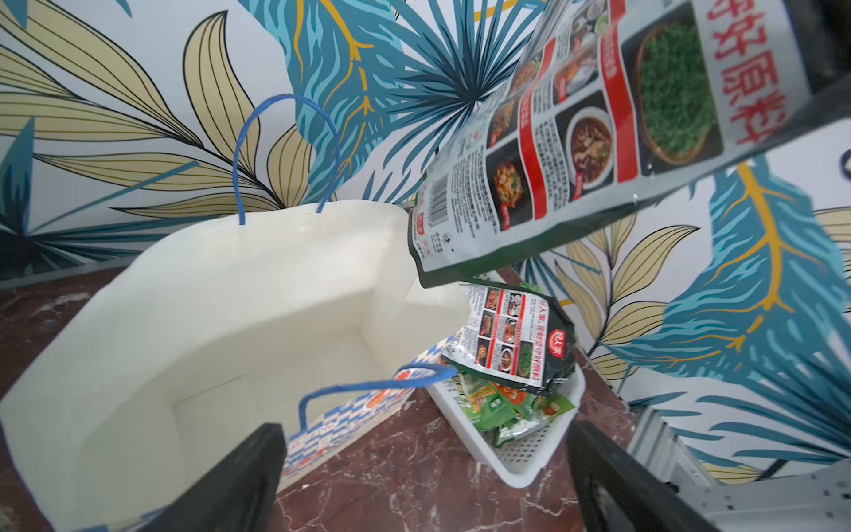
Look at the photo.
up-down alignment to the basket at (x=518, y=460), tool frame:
342 mm down
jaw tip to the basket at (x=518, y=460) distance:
420 mm
